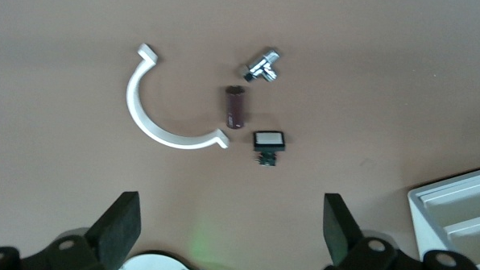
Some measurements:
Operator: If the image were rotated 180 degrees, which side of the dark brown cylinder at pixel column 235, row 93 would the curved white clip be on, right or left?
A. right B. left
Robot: A.
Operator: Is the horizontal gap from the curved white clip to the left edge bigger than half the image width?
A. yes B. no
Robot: B.
